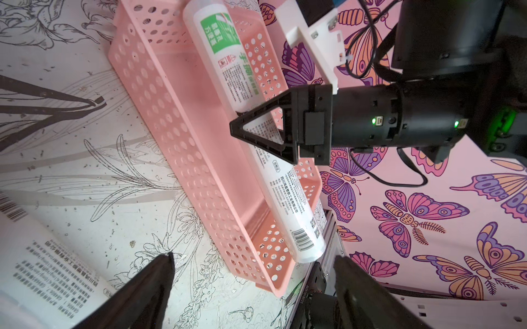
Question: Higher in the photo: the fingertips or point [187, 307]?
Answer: the fingertips

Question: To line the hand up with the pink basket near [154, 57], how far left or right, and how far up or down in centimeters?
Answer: 9.2 cm left and 9.1 cm up

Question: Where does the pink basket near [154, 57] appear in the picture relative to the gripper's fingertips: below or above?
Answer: above

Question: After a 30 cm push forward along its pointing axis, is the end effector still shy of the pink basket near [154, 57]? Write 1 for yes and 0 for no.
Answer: 0

